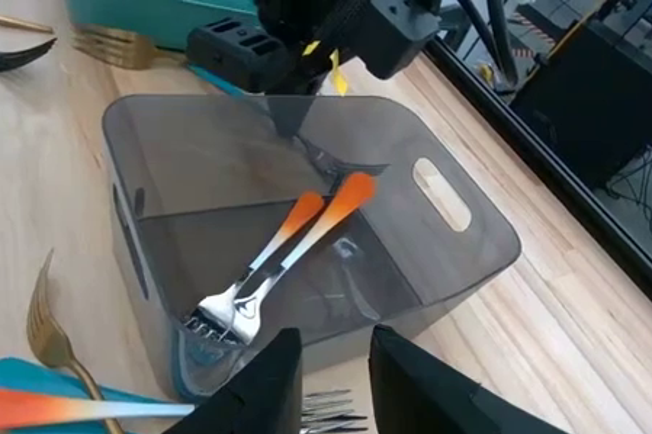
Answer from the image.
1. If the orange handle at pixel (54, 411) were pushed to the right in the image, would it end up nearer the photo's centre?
yes
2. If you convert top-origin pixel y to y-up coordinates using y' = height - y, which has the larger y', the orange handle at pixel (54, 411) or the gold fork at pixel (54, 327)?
the gold fork
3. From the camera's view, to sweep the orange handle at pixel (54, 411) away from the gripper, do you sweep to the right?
no
